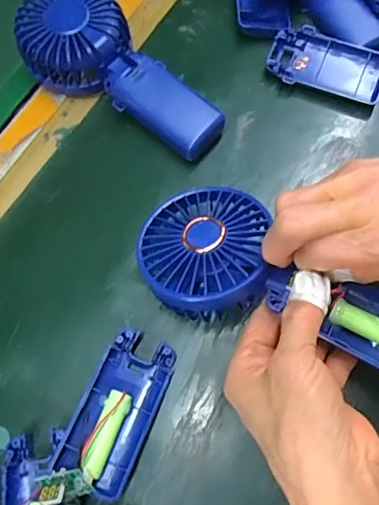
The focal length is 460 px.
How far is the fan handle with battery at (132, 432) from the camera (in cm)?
28.5
